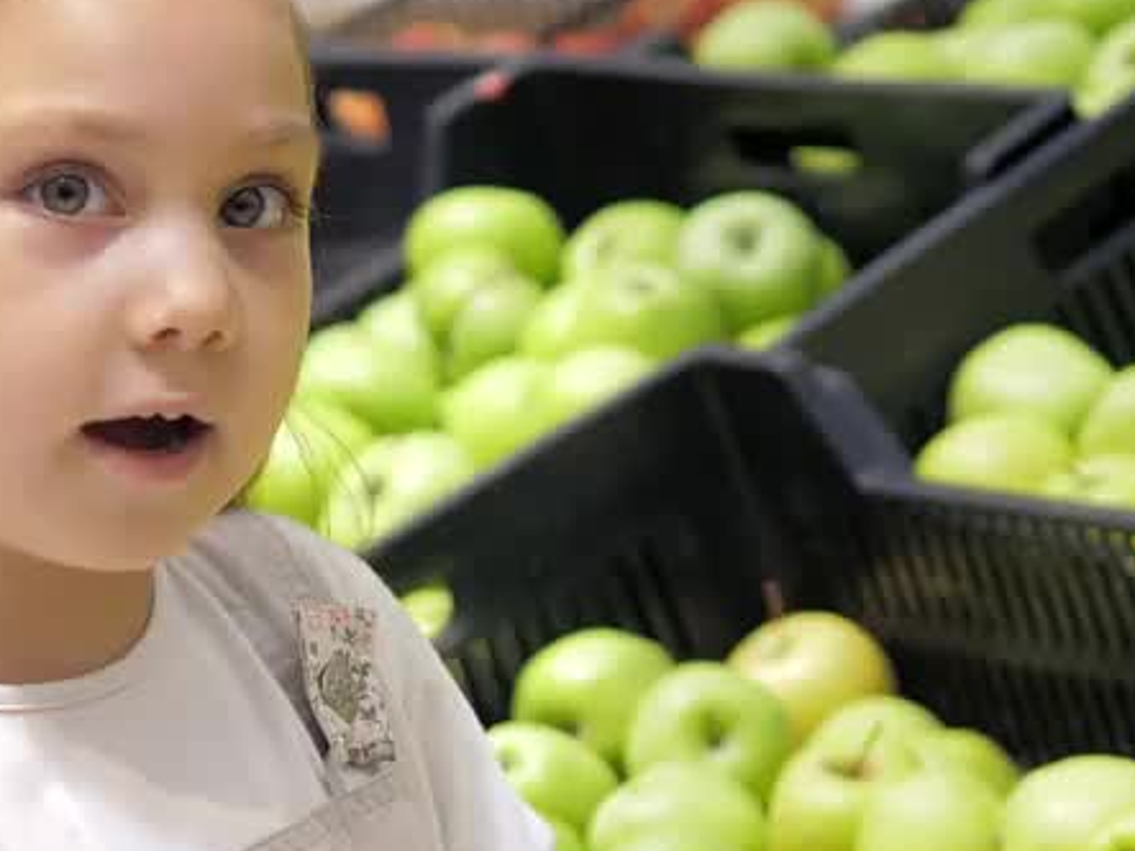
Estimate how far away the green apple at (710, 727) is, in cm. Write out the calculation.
Endpoints: (624, 737), (798, 736)
Real size ≈ 12.0 cm
Size in the image = √((798 − 624)² + (737 − 736)²) = 174 px
Focal length ≈ 3510 px
Depth = focal length × real size ÷ size in the image = 3510 × 12.0 ÷ 174 = 242.1 cm
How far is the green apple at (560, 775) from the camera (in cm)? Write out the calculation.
Endpoints: (489, 728), (597, 810)
Real size ≈ 9.1 cm
Size in the image = √((597 − 489)² + (810 − 728)²) = 136 px
Depth = focal length × real size ÷ size in the image = 3510 × 9.1 ÷ 136 = 234.9 cm
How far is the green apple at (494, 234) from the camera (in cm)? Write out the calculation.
Endpoints: (405, 227), (566, 239)
Real size ≈ 14.6 cm
Size in the image = √((566 − 405)² + (239 − 227)²) = 161 px
Depth = focal length × real size ÷ size in the image = 3510 × 14.6 ÷ 161 = 318.3 cm
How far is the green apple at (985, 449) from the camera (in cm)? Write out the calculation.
Endpoints: (920, 451), (1073, 465)
Real size ≈ 11.4 cm
Size in the image = √((1073 − 920)² + (465 − 451)²) = 154 px
Depth = focal length × real size ÷ size in the image = 3510 × 11.4 ÷ 154 = 259.8 cm
